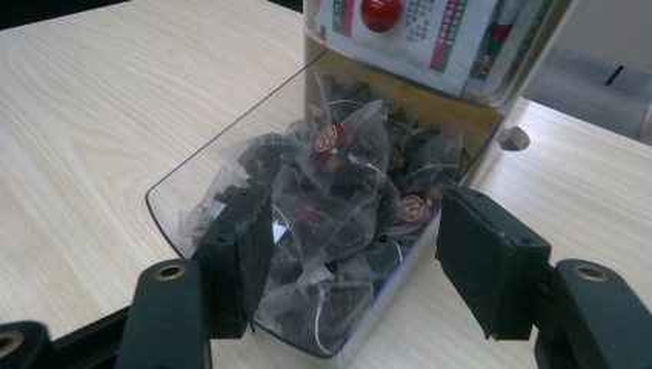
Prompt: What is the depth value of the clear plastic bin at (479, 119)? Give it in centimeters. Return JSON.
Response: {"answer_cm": 17.8}

